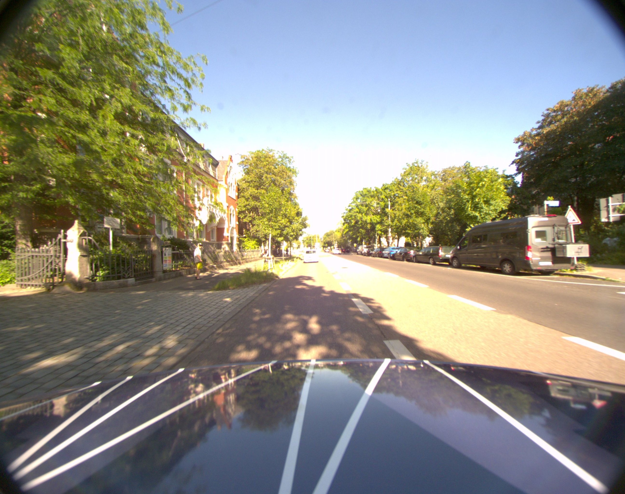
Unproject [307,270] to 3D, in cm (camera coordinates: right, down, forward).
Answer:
(-52, 157, 1681)

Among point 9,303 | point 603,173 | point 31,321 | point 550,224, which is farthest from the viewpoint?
point 603,173

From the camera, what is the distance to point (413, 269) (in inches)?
521

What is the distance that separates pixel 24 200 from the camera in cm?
739

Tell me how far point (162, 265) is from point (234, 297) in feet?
16.3

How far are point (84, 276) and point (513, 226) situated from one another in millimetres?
17431

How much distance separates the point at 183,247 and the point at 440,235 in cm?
3246

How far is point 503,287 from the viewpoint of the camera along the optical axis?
7.38m

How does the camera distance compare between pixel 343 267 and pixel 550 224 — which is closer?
pixel 550 224

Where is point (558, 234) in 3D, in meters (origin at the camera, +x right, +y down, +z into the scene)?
(10.67, -0.64, 9.56)

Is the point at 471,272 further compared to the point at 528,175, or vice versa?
the point at 528,175

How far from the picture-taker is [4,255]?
8795mm

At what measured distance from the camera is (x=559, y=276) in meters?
9.54

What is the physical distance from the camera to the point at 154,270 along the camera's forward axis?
9505 mm

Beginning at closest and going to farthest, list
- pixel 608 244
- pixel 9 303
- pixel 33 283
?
pixel 9 303
pixel 33 283
pixel 608 244

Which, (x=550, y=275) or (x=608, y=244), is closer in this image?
(x=550, y=275)

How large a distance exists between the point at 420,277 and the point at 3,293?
15.7 m

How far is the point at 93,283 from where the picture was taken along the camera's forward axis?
7864 millimetres

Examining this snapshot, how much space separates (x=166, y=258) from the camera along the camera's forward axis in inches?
406

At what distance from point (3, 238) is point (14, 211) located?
1687mm

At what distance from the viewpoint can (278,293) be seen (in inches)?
323

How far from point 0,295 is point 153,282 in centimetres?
393

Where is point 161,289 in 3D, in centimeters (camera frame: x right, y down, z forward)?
(-600, 156, 866)
